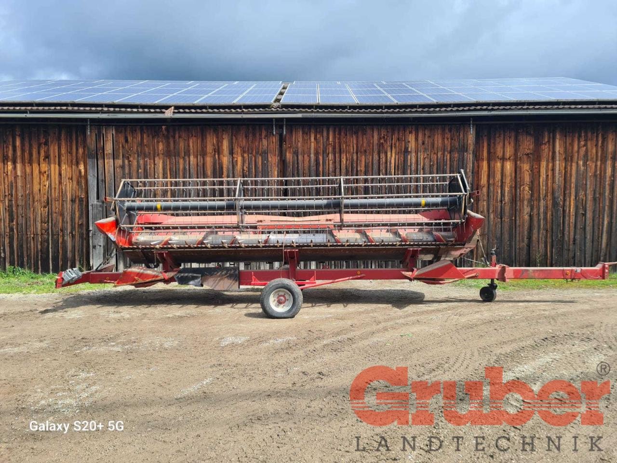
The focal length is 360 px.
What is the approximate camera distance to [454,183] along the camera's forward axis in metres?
7.47

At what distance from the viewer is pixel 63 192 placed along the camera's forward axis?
31.0 ft

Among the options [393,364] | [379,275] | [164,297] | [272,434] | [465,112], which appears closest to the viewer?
[272,434]

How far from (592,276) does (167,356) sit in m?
6.94

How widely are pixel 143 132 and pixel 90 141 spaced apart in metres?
1.36

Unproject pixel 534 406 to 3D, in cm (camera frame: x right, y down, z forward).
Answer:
(192, 148, 306)

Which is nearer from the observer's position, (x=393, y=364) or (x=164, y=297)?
(x=393, y=364)

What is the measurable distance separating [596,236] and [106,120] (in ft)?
43.0

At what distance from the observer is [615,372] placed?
3682 millimetres

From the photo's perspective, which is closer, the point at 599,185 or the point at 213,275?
the point at 213,275

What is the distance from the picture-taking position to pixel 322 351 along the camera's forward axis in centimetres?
434

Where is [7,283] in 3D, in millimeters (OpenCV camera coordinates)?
(-7281, 1267, 8758)

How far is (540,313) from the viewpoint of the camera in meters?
5.89

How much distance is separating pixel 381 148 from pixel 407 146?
0.68m

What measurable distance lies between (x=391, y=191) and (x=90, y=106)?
8060mm

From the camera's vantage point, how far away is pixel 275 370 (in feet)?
12.6

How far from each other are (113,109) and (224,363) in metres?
7.92

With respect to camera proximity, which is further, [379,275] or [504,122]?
[504,122]

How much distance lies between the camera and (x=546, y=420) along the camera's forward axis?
9.43ft

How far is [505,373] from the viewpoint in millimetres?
3652

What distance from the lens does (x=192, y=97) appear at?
10.1 meters

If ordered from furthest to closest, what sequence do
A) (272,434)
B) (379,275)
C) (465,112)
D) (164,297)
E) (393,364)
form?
(465,112), (164,297), (379,275), (393,364), (272,434)

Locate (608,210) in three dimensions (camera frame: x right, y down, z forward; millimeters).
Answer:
(7821, -560, 9438)
